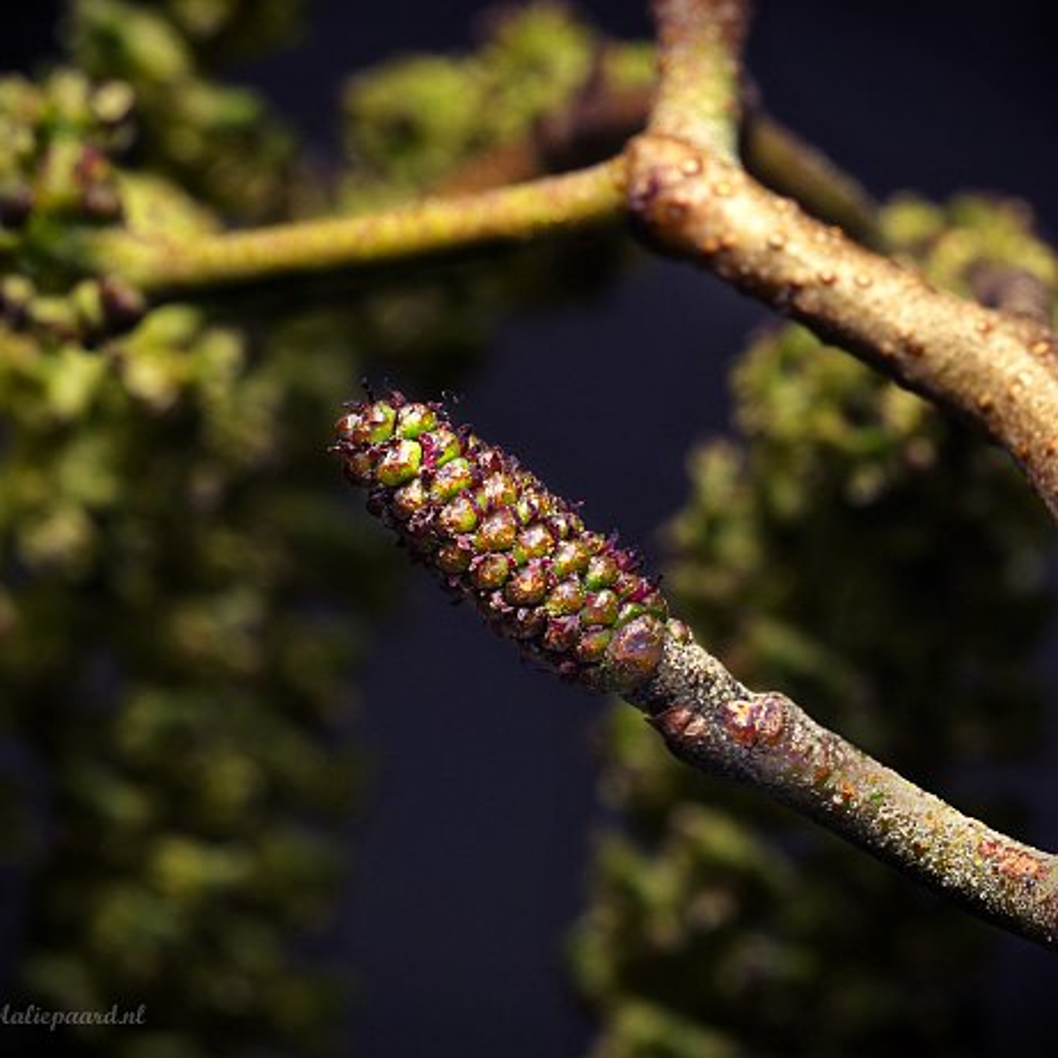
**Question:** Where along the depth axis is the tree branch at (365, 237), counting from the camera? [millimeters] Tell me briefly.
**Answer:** From the viewpoint of this photo, the tree branch at (365, 237) is 82 millimeters away.

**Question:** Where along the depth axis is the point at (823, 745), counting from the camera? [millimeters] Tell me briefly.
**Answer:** From the viewpoint of this photo, the point at (823, 745) is 64 millimeters away.

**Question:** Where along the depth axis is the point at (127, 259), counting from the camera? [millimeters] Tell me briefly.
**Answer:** From the viewpoint of this photo, the point at (127, 259) is 88 millimeters away.

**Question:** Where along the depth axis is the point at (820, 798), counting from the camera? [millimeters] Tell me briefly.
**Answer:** From the viewpoint of this photo, the point at (820, 798) is 63 millimeters away.

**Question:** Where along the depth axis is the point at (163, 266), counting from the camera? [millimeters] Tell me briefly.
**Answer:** From the viewpoint of this photo, the point at (163, 266) is 87 millimeters away.

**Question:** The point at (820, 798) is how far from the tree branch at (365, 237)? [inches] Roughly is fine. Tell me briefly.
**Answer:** The tree branch at (365, 237) and the point at (820, 798) sit about 1 inch from each other.

